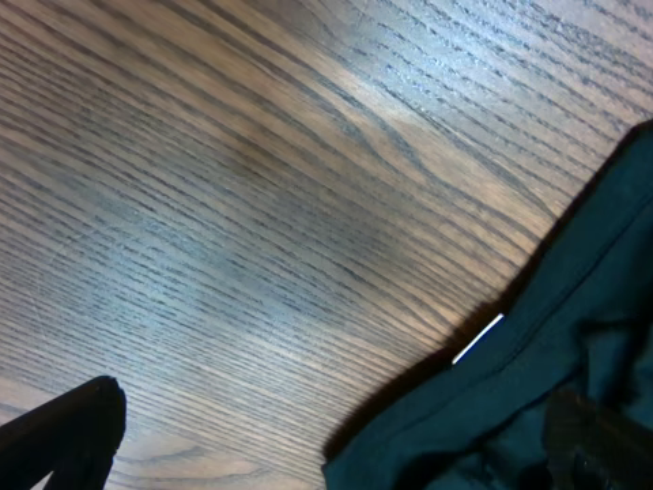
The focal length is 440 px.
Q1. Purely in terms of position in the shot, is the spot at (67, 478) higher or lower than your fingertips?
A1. lower

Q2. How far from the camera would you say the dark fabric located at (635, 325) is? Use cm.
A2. 16.3 cm

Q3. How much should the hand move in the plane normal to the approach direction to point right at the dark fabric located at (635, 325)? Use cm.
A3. right 11.2 cm and down 2.6 cm

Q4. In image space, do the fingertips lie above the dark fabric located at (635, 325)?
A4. no

